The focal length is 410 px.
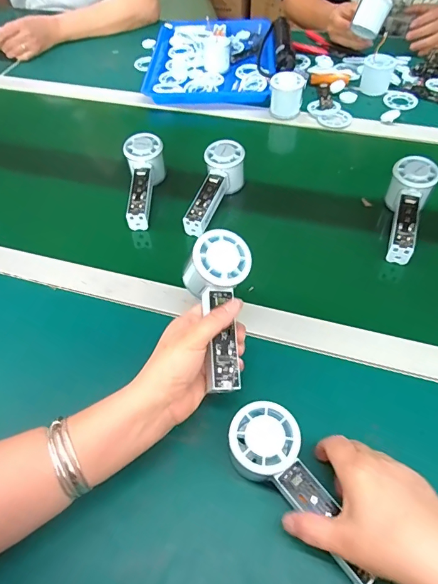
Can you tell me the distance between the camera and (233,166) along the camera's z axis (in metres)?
0.591

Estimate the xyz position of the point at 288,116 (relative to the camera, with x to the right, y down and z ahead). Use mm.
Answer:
(123, -312, 742)

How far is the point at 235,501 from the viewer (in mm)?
358

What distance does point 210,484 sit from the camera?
368 mm

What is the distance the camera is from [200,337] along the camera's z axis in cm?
35.9

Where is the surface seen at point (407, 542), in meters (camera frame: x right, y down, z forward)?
(0.121, 0.160, 0.266)

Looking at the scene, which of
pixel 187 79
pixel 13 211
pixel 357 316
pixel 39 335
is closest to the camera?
pixel 39 335

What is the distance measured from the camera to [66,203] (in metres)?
0.920

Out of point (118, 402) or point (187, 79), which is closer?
point (118, 402)

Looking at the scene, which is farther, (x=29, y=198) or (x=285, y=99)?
(x=29, y=198)

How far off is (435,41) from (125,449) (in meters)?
0.939

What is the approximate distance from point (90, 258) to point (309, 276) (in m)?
0.568

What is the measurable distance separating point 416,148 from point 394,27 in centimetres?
44.0

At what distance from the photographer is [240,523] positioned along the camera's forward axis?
13.78 inches

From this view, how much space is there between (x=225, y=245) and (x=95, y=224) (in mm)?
630

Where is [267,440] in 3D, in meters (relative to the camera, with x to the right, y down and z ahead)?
(0.039, 0.122, 0.341)

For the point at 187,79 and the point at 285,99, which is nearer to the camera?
the point at 285,99

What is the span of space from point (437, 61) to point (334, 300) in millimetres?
547

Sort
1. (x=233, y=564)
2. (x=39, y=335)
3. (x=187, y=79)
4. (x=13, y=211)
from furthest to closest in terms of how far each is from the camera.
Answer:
(x=13, y=211) → (x=187, y=79) → (x=39, y=335) → (x=233, y=564)

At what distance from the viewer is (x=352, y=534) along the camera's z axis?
28.6 centimetres

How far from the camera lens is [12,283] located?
526 millimetres

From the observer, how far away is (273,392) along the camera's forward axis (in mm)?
406

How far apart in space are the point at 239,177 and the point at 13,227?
574mm
